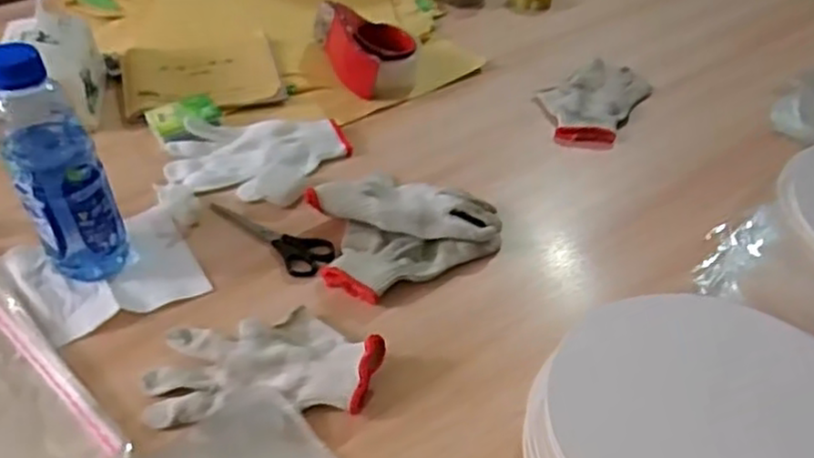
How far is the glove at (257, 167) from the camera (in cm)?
79.0
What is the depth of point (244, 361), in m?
0.573
